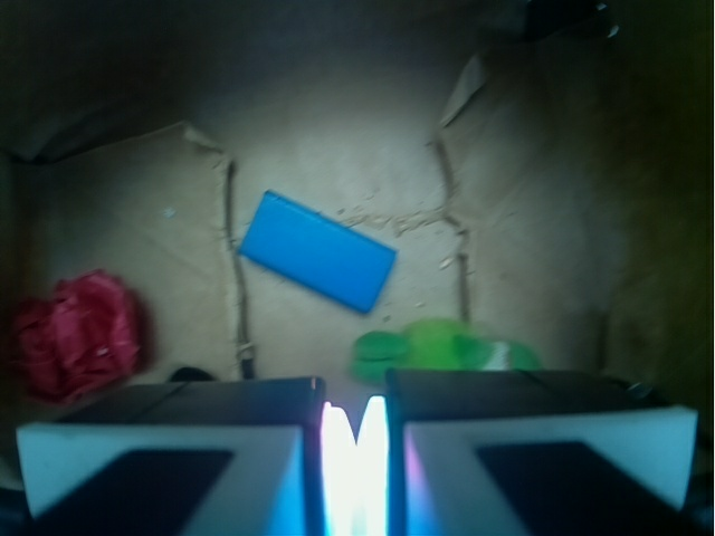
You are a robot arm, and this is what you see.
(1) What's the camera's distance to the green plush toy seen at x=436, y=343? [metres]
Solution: 0.160 m.
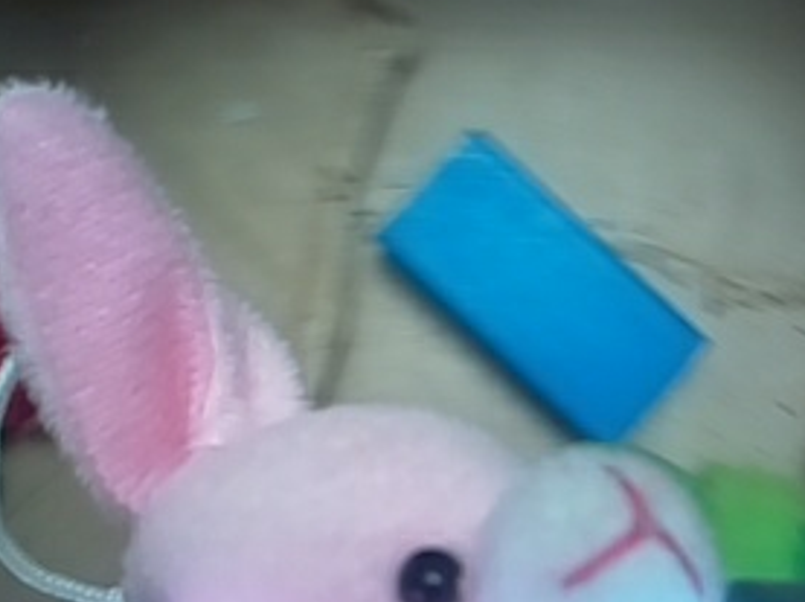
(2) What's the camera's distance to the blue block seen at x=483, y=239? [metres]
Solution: 0.187 m.
